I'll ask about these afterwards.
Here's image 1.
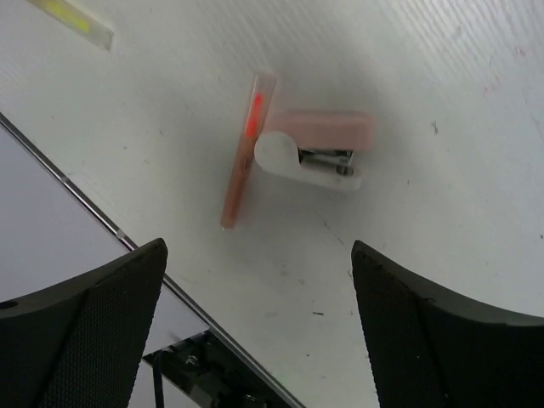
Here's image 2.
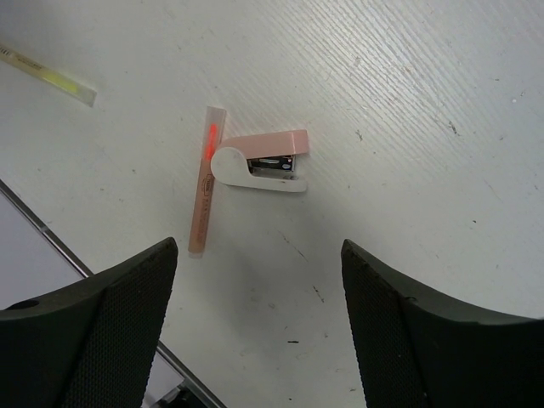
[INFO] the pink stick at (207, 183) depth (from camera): 25 centimeters.
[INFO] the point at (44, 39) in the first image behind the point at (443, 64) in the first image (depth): 4 centimeters.
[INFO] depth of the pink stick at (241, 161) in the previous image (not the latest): 22 centimeters.
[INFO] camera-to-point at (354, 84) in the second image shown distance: 23 centimeters.
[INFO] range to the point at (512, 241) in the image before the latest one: 21 centimeters.
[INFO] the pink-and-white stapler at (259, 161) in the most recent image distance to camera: 23 centimeters.
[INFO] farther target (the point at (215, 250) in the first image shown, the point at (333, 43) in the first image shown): The point at (215, 250) in the first image shown.
